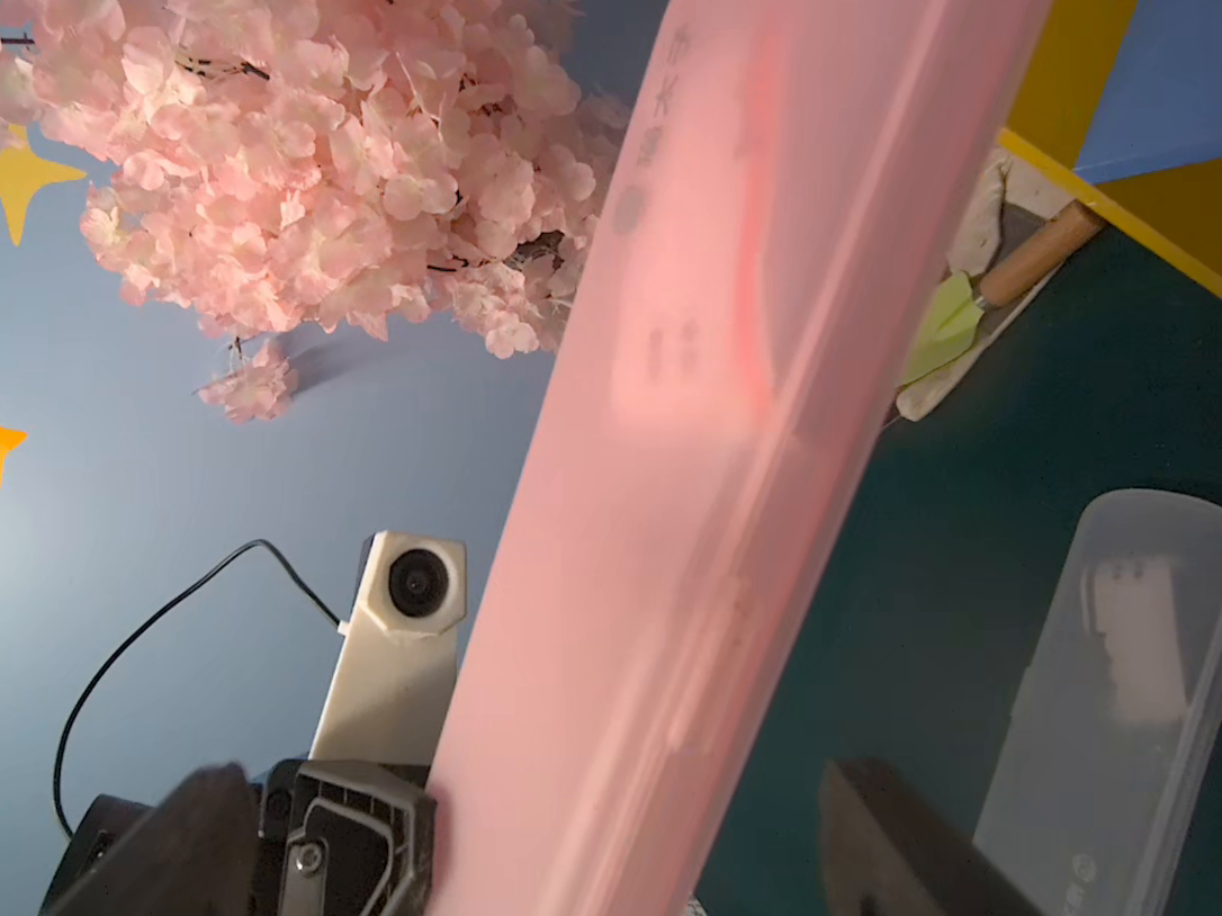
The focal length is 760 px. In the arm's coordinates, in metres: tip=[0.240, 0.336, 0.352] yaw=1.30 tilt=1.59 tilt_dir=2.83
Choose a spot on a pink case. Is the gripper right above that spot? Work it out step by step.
Pink case: pixel (857, 8)
Going straight down, the gripper lands: right of the image
Offset right in the image ≈ 0.096 m, ignoring height (the point only appears left of the landing spot because of the viewpoint)
Offset up in the image ≈ 0.050 m
Image right, in the arm's axes = (cos(yaw), sin(yaw)) = (cos(1.30), sin(1.30)) = (0.267, 0.964)
Image up, in the arm's axes = (-sin(yaw), cos(yaw)) = (-0.964, 0.267)
Move = offset right × image right + offset up × image up = 0.096 × (0.267, 0.964) + 0.050 × (-0.964, 0.267) = (-0.023, 0.106) m
Goal = tip + move = (0.240, 0.336) + (-0.023, 0.106) = (0.217, 0.442) m
Distance to move = √((-0.023)² + 0.106²) = 0.108 m
Lined up (within 0.02 m)? 0.108 ≥ 0.02, so no
